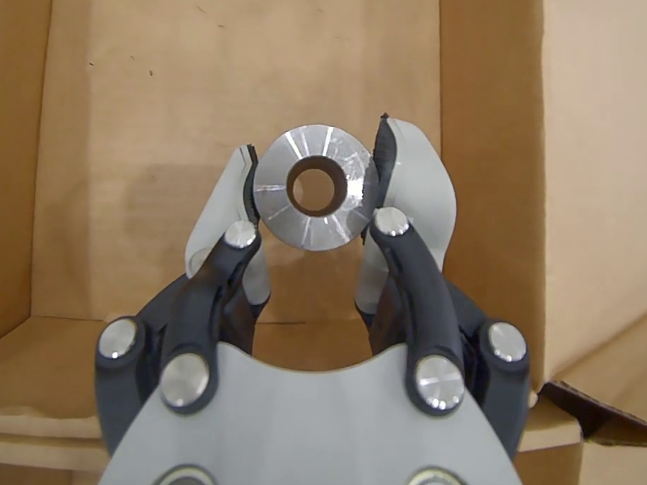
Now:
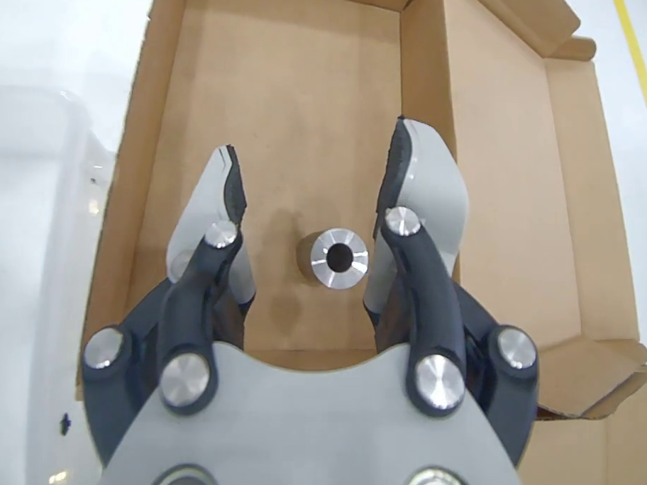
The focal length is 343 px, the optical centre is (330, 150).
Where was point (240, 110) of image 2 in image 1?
out of view
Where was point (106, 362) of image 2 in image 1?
on the gripper
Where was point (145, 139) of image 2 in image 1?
[6, 16]
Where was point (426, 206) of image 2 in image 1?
moved
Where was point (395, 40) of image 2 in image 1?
out of view
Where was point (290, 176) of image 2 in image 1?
[261, 69]
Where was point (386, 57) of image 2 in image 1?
out of view
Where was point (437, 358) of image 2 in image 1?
on the gripper
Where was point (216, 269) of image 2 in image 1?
on the gripper
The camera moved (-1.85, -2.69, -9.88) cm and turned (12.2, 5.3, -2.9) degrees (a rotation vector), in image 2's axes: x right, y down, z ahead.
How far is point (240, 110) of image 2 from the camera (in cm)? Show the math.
Same point in image 1: out of view, so can't triangulate
Estimated depth ~ 27.9 cm
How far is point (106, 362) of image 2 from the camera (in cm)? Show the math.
Same point in image 1: it moves with the camera, so can't triangulate
Estimated depth ~ 6.6 cm
